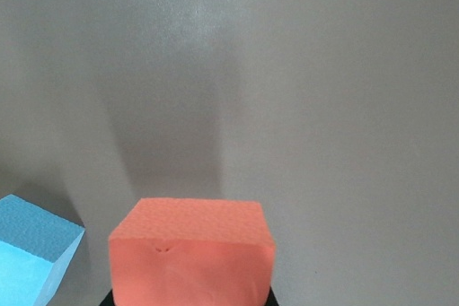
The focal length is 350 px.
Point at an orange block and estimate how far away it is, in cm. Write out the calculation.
Location: (191, 259)
Opposite edges: (113, 290), (268, 290)
Apparent size = 268 - 113 = 155 px
Real size: about 5.6 cm
Depth = focal length * real size / apparent size = 350 * 5.6 / 155 = 12.6 cm
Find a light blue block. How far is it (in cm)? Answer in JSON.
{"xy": [8, 253], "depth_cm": 20.1}
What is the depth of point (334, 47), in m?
0.24
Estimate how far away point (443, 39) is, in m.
0.25
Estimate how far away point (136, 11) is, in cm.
23.5
